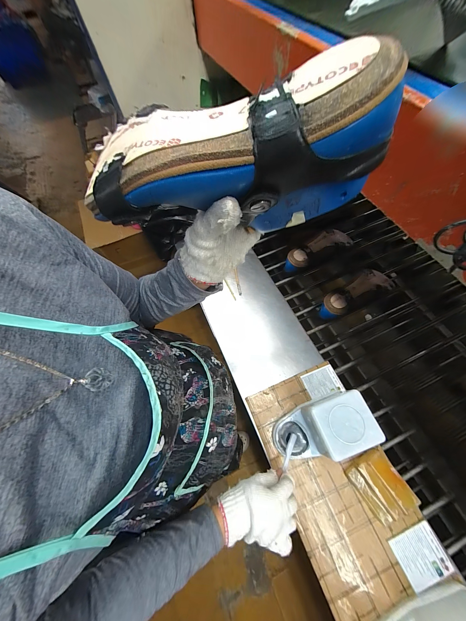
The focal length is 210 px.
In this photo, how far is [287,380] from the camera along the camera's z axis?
1.749ft

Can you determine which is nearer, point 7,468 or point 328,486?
point 7,468

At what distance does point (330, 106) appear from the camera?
4.50 inches

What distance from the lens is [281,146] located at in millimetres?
127

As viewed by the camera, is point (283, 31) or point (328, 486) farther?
point (328, 486)

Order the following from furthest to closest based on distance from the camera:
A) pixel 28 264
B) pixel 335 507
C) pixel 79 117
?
pixel 79 117
pixel 335 507
pixel 28 264

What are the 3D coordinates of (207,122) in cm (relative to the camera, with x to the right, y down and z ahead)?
(-1.8, -13.1, 14.7)

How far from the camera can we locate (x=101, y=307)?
0.216m

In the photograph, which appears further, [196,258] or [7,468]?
[196,258]

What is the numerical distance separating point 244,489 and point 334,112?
0.476m

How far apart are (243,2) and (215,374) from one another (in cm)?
64.5

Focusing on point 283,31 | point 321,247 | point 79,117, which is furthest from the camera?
point 79,117

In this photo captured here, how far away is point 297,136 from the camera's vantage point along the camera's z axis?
12.2 centimetres

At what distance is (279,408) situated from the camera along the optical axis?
50.8 centimetres

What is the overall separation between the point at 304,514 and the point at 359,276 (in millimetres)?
600

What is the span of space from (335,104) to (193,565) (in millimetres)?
511

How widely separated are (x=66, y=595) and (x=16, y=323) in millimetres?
293

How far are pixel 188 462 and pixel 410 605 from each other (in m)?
0.462

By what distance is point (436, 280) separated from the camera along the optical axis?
1.010m

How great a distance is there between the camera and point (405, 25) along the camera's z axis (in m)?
0.208

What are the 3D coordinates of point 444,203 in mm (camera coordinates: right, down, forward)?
(213, -107, 213)

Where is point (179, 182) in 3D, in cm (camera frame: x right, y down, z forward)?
(-3.7, -8.9, 14.7)

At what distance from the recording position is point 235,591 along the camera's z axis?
925 mm
